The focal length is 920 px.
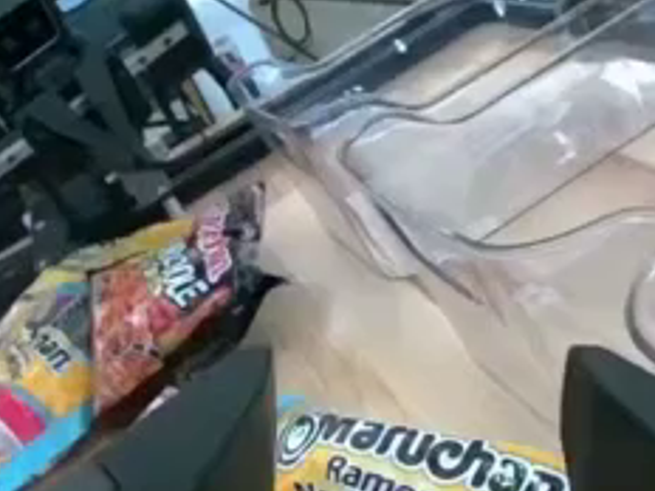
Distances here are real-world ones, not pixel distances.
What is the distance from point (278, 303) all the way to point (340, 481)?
250 mm

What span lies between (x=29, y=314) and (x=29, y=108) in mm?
129

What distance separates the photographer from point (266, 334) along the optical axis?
0.470 m

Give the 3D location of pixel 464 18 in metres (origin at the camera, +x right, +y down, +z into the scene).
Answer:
(0.112, -0.185, 0.740)

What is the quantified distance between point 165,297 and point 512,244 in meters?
0.190

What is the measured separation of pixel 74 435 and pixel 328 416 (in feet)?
0.870

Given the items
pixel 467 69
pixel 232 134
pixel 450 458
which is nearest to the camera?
pixel 450 458

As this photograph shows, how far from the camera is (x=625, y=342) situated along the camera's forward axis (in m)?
0.332

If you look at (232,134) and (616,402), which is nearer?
(616,402)

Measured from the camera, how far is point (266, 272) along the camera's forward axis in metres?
0.500

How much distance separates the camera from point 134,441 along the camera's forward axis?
79mm

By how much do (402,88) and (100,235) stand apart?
26.2 centimetres

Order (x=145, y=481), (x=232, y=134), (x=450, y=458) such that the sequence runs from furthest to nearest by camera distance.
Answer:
(x=232, y=134) > (x=450, y=458) > (x=145, y=481)

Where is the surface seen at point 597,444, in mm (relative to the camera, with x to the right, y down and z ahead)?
(28, 20, 93)

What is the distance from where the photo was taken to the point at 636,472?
8.4 centimetres

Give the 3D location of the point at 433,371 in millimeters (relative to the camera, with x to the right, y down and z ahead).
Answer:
(43, 51, 372)

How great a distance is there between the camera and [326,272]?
491 mm

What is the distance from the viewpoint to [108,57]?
1.919 feet

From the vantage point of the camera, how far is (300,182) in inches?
24.54

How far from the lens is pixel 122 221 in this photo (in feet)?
2.371

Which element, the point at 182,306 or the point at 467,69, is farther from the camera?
the point at 467,69

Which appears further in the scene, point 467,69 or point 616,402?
point 467,69
